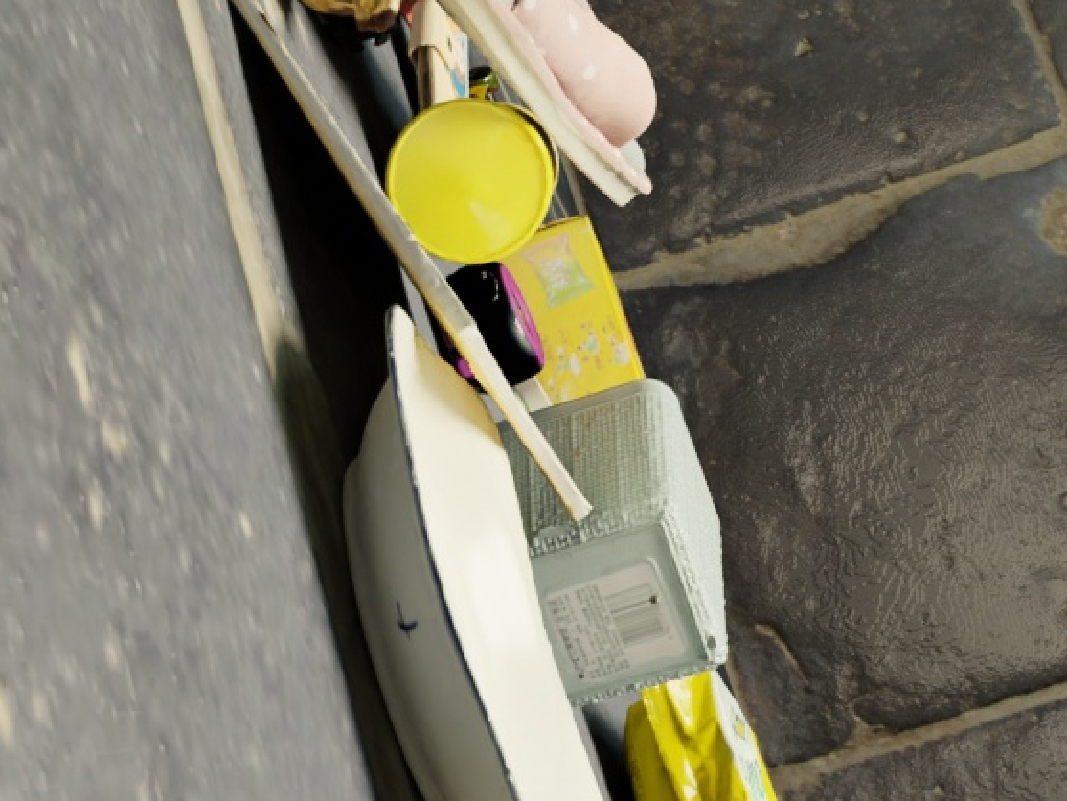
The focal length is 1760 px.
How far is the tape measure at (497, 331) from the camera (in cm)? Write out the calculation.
Edge pixels: (470, 265), (470, 384)
Actual size parallel to the image plane ≈ 5.3 cm
Apparent size = 384 − 265 = 119 px
Depth = focal length × actual size ÷ apparent size = 1760 × 5.3 ÷ 119 = 78.4 cm
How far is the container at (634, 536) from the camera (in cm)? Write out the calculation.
Edge pixels: (582, 397), (663, 681)
Actual size parallel to the image plane ≈ 12.3 cm
Apparent size = √((663 − 582)² + (681 − 397)²) = 295 px
Depth = focal length × actual size ÷ apparent size = 1760 × 12.3 ÷ 295 = 73.4 cm
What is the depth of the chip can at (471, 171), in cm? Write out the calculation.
Edge pixels: (384, 180), (558, 180)
Actual size parallel to the image plane ≈ 8.4 cm
Apparent size = 558 − 384 = 174 px
Depth = focal length × actual size ÷ apparent size = 1760 × 8.4 ÷ 174 = 85.0 cm
